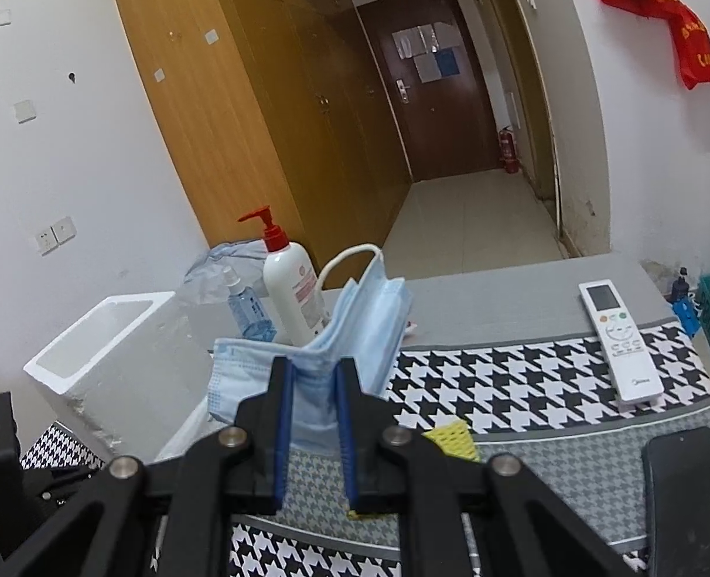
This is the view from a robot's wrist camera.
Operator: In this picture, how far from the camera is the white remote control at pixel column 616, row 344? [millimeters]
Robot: 286
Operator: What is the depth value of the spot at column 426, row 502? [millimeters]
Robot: 58
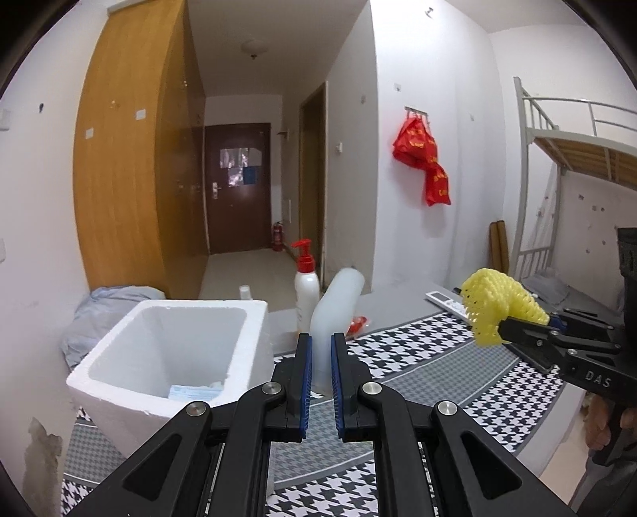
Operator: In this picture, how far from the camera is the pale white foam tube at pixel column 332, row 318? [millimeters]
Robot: 139
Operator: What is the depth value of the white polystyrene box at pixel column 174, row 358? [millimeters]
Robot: 263
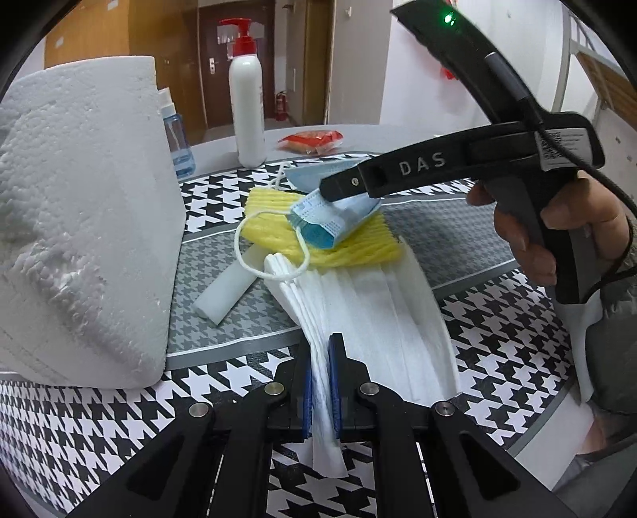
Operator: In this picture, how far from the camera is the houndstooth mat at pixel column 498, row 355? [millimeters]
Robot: 128
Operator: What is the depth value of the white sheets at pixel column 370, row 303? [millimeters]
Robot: 149
